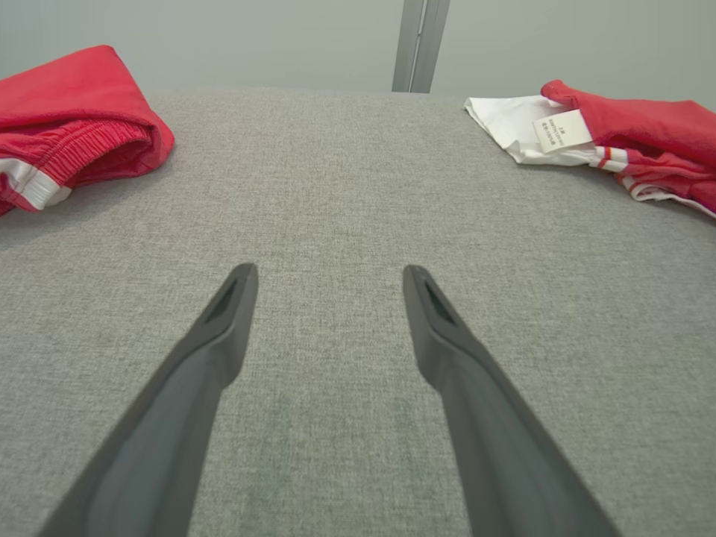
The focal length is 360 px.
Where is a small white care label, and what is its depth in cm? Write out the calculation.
Pixel: (559, 129)
Edges: (537, 137), (586, 124)
Span in pixels = √((586 - 537)² + (137 - 124)²) = 51 px
Physical span ≈ 3.2 cm
Distance from the camera = focal length × physical span / span in pixels = 360 × 3.2 / 51 = 22.6 cm
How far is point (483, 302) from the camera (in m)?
0.176
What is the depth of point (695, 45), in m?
0.591
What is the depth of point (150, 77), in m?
0.679
